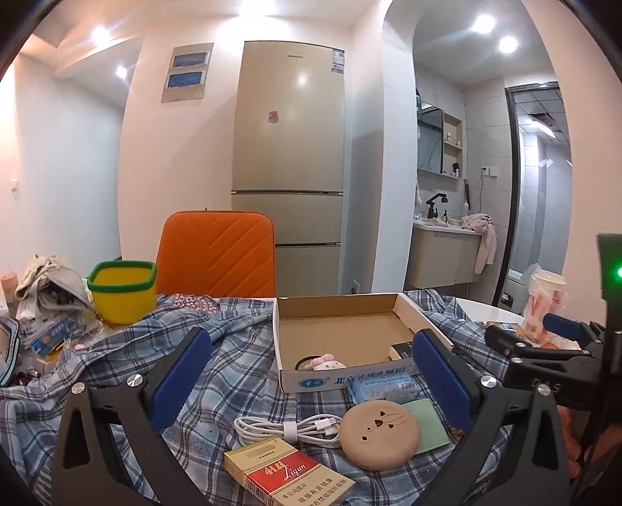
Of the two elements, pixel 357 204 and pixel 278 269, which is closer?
pixel 278 269

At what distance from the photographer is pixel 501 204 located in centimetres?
147.7

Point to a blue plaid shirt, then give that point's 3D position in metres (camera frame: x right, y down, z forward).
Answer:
[233, 350], at (-0.112, 0.134, 0.322)

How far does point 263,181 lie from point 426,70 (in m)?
1.93

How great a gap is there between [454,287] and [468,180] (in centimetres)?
105.1

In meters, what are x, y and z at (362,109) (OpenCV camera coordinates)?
(0.349, -1.001, 1.342)

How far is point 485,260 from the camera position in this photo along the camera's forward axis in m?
1.49

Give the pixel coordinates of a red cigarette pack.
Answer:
[287, 473]

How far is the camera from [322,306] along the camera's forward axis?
42.7 centimetres

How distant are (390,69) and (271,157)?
943 millimetres

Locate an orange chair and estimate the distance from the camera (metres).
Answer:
[217, 253], 0.582 metres

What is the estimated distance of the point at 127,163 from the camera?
3.964 ft

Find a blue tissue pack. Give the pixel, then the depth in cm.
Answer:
(383,387), 23.3 cm

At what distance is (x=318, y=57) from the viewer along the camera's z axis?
883 mm

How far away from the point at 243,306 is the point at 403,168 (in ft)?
3.90

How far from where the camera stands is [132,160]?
1216 millimetres

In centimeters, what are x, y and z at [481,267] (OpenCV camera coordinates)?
(134.0, 6.1, 151.6)

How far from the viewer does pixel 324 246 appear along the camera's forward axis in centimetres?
115.9

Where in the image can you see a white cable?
[291,429]

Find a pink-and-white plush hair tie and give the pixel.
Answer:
[324,362]

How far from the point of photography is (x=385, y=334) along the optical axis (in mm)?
382

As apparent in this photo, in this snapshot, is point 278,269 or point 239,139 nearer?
point 239,139

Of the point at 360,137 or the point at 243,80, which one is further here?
the point at 360,137
